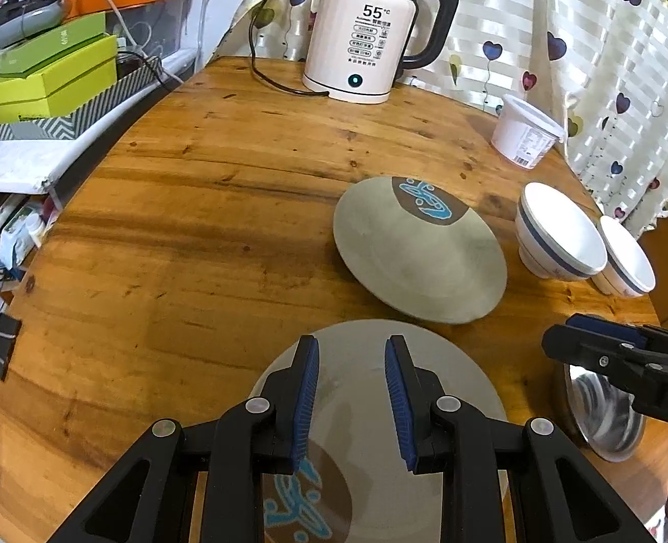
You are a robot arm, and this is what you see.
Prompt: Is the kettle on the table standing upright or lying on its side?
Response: The kettle is standing upright.

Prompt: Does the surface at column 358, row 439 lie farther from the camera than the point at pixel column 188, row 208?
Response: no

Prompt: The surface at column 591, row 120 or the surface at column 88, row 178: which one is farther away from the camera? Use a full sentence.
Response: Measured from the camera, the farther of the surface at column 591, row 120 and the surface at column 88, row 178 is the surface at column 591, row 120.

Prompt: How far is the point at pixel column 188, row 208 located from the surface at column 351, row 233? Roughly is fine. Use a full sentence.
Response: The distance separating the point at pixel column 188, row 208 and the surface at column 351, row 233 is roughly 5 inches.

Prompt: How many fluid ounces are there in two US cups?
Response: 16 US fluid ounces

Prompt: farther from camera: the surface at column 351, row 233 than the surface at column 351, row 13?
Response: no

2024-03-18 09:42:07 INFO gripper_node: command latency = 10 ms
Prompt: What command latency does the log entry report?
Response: 10 ms

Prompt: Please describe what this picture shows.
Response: A black two-fingered gripper is positioned above a wooden table holding two round plates, white bowls, a metal bowl, a plastic tub and a kettle, with a patterned curtain behind and stacked boxes to the left.

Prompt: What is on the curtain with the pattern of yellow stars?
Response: The curtain is decorated with hearts rather than yellow stars.

